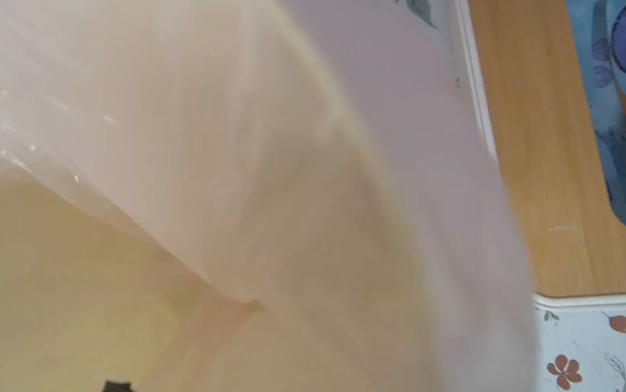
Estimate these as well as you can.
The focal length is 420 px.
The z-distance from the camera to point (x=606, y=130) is 21.9 cm.
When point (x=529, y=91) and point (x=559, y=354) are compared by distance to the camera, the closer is point (x=529, y=91).
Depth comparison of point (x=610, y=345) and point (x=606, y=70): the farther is point (x=610, y=345).
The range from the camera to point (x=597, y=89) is 22.2 cm.
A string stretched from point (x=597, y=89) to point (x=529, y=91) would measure 3.0 cm.
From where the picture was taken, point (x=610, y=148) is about 21.8 cm away.
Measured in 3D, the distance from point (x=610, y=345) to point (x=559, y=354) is 2.5 cm.
